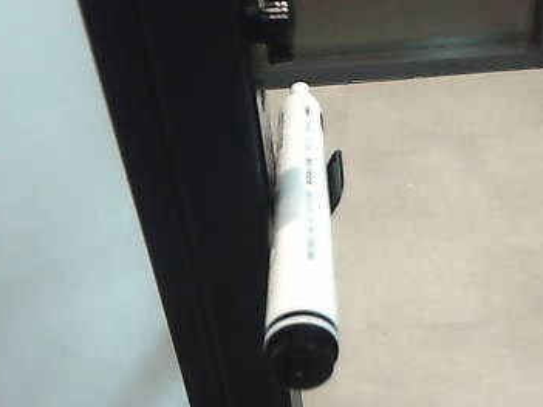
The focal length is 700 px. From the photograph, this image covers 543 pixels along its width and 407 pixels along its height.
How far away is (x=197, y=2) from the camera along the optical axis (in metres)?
0.148

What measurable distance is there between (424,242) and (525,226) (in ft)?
0.696

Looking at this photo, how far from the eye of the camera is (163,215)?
0.636ft

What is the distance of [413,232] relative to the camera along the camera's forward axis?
4.688 ft

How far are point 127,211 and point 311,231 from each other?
0.056m

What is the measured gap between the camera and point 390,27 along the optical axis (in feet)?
6.134

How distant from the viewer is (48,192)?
7.67 inches

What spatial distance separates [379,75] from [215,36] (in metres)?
1.836

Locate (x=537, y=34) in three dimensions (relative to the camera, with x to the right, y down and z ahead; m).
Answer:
(0.727, -0.462, 1.867)

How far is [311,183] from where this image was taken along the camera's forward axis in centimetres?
18.9

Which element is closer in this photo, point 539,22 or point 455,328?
point 455,328

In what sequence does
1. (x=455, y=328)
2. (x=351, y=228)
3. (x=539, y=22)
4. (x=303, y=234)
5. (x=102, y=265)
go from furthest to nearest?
(x=539, y=22) → (x=351, y=228) → (x=455, y=328) → (x=102, y=265) → (x=303, y=234)

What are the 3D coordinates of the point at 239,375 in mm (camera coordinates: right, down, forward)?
(-10, 53, 222)

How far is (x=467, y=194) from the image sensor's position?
59.58 inches

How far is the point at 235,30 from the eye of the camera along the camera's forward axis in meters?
0.152

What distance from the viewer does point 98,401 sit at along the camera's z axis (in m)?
0.248

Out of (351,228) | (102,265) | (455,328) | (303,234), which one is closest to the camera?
(303,234)

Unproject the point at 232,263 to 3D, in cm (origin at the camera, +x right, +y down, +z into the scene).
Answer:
(-1.0, 1.6, 19.2)

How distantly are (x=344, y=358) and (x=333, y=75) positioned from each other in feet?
3.170

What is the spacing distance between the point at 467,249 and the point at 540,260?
13.9 centimetres

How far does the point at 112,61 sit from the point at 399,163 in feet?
4.929

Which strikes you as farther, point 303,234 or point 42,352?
point 42,352

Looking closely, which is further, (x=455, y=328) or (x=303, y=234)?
(x=455, y=328)
